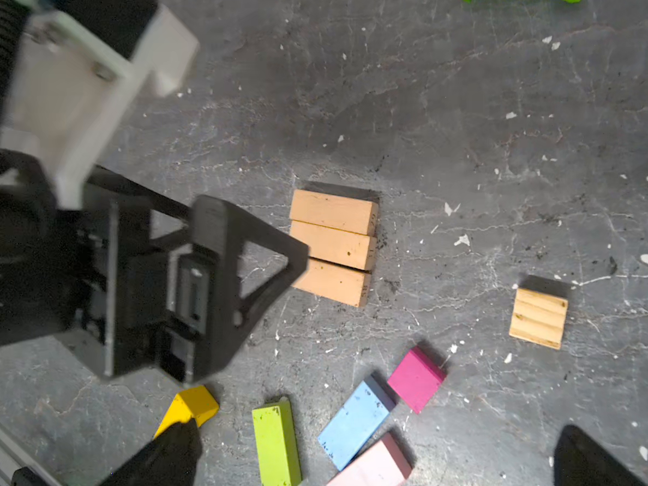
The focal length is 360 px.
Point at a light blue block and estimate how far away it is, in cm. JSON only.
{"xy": [366, 409], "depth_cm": 26.7}
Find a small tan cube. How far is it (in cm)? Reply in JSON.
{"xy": [537, 322], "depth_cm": 22.8}
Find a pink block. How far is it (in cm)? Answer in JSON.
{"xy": [381, 468], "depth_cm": 25.8}
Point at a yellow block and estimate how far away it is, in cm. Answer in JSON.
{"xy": [196, 404], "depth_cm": 32.6}
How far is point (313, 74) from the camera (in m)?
0.333
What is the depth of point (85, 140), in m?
0.139
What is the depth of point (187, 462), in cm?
8.6
